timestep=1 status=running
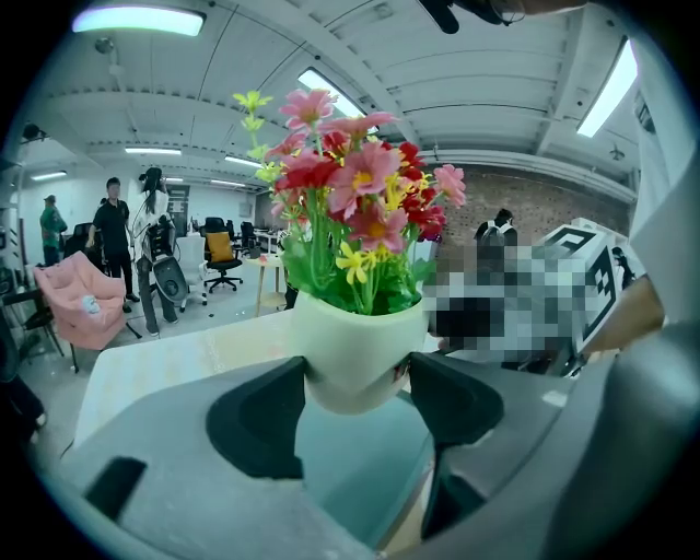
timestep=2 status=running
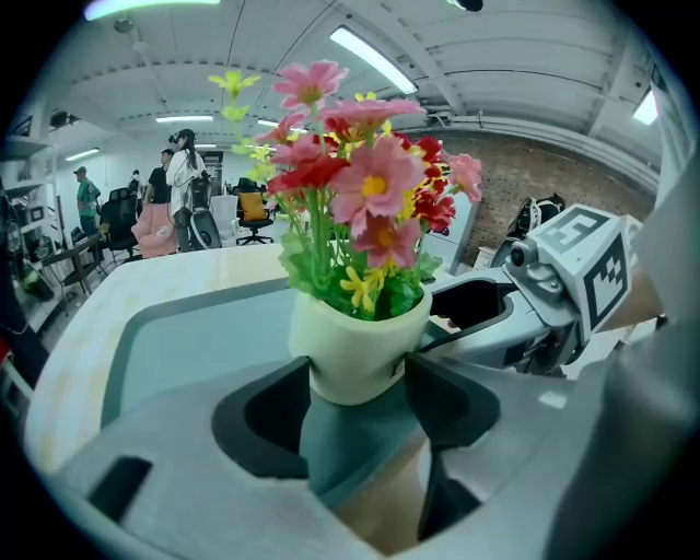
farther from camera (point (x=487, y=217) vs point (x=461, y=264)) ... Point (x=461, y=264)
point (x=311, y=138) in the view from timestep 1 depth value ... 9 feet
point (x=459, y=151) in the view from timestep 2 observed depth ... 7 feet
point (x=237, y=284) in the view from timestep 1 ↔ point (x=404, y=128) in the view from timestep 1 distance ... 12 feet
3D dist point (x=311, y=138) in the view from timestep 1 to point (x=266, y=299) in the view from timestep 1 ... 10 feet
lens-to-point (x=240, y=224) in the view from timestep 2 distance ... 7 feet
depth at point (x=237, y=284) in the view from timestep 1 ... 8 feet
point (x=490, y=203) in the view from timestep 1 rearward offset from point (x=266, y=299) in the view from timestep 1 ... 1 foot
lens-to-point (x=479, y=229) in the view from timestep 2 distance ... 7 feet
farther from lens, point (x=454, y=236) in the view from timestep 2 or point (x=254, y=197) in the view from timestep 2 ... Point (x=254, y=197) in the view from timestep 2
